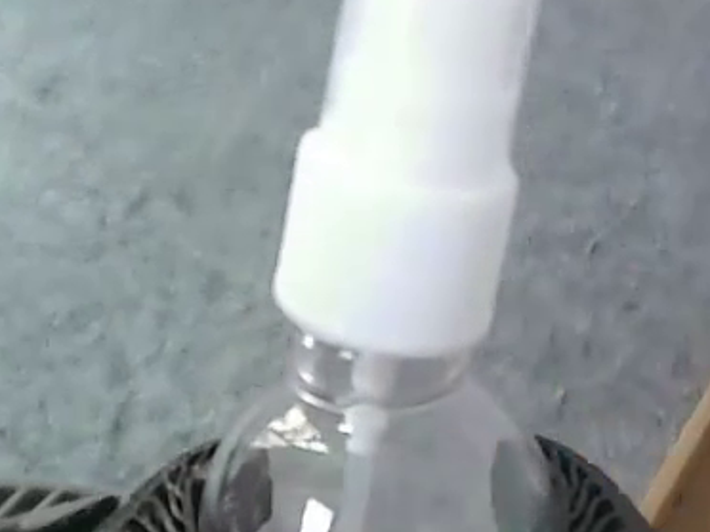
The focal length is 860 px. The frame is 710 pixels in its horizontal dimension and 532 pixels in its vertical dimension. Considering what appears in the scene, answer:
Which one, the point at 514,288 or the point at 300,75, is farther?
the point at 300,75

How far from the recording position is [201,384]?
32.7cm

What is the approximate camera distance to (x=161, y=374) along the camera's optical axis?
0.333 m

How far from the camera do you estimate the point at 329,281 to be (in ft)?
0.266

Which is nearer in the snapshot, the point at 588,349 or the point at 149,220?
the point at 588,349

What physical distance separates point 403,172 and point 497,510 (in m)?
0.038

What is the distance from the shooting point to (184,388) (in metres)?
0.327

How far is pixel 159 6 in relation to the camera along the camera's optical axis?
489 millimetres

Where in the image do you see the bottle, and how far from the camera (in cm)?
[365,531], 8.7 cm

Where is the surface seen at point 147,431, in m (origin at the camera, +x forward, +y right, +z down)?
(0.318, -0.075, 0.060)

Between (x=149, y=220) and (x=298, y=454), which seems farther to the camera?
(x=149, y=220)

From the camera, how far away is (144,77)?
0.451m

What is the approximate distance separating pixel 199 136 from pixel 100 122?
0.173ft

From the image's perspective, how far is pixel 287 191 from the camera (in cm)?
38.5

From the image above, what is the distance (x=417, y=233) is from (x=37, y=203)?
35.7cm

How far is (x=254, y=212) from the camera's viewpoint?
1.244 feet

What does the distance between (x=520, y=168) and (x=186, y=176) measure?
15.1 centimetres

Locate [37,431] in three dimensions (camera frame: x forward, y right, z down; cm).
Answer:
(32.5, -11.6, 6.1)
